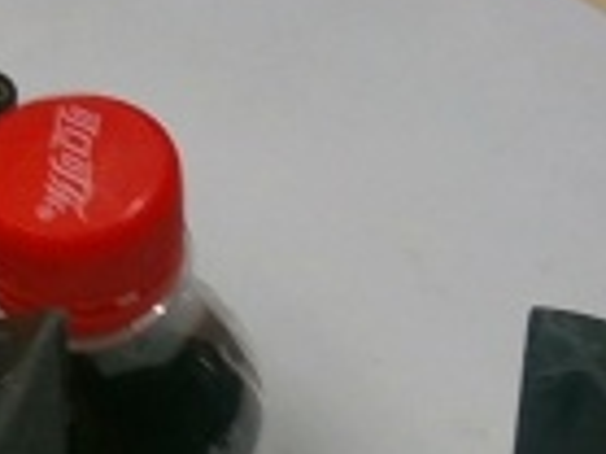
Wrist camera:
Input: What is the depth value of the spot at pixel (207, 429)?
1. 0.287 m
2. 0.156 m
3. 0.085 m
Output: 2
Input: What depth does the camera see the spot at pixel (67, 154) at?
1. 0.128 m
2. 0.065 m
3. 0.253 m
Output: 1
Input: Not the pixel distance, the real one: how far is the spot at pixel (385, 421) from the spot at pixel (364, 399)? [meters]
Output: 0.011 m
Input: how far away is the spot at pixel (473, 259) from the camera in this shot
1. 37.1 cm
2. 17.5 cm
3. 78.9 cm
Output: 1
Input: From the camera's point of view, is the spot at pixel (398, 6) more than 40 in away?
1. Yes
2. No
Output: 2
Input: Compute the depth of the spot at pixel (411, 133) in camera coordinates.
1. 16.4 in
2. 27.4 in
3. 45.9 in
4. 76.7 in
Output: 1
